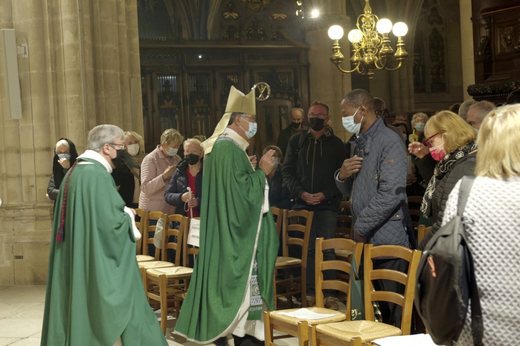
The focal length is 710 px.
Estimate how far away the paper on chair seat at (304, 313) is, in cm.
432.0
